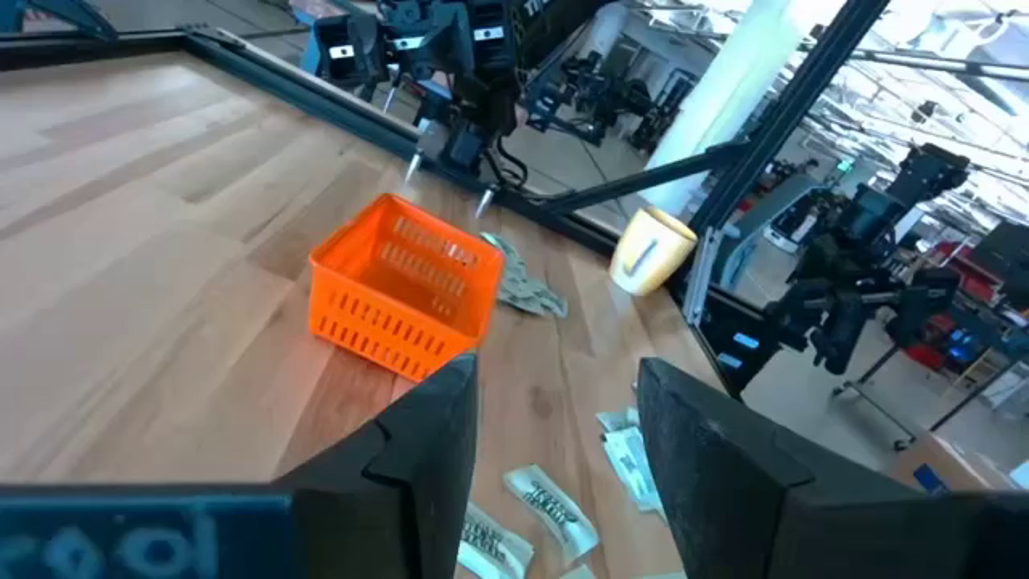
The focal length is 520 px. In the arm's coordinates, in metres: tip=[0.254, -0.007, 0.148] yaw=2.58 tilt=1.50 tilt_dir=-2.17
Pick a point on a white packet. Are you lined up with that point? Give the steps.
White packet: at (526, 481)
Spot straight below the gripper: below the image
Offset right in the image ≈ 0.073 m
Offset up in the image ≈ 0.149 m
Image right, in the arm's axes = (cos(yaw), sin(yaw)) = (cos(2.58), sin(2.58)) = (-0.846, 0.533)
Image up, in the arm's axes = (-sin(yaw), cos(yaw)) = (-0.533, -0.846)
Move = offset right × image right + offset up × image up = 0.073 × (-0.846, 0.533) + 0.149 × (-0.533, -0.846) = (-0.141, -0.087) m
Target = tip + move = (0.254, -0.007) + (-0.141, -0.087) = (0.113, -0.094) m
Length of the move = √((-0.141)² + (-0.087)²) = 0.166 m
Lined up (within 0.02 m)? 0.166 ≥ 0.02, so no
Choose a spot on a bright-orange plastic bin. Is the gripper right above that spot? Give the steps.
Bright-orange plastic bin: at (405, 272)
Spot straight below the gripper: below the image
Offset right in the image ≈ -0.047 m
Offset up in the image ≈ 0.319 m
Image right, in the arm's axes = (cos(yaw), sin(yaw)) = (cos(2.58), sin(2.58)) = (-0.846, 0.533)
Image up, in the arm's axes = (-sin(yaw), cos(yaw)) = (-0.533, -0.846)
Move = offset right × image right + offset up × image up = -0.047 × (-0.846, 0.533) + 0.319 × (-0.533, -0.846) = (-0.130, -0.295) m
Target = tip + move = (0.254, -0.007) + (-0.130, -0.295) = (0.124, -0.302) m
Length of the move = √((-0.130)² + (-0.295)²) = 0.322 m
Lined up (within 0.02 m)? 0.322 ≥ 0.02, so no
